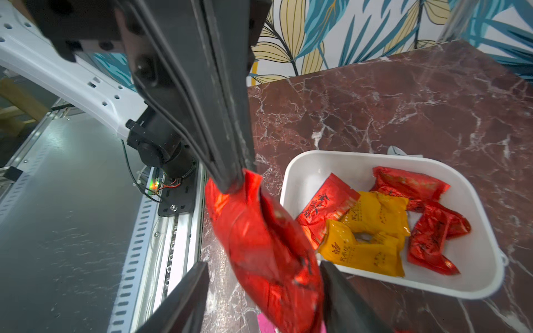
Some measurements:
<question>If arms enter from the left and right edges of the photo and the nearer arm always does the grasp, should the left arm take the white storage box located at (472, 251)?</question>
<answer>no</answer>
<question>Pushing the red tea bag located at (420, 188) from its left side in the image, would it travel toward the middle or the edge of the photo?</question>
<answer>the edge</answer>
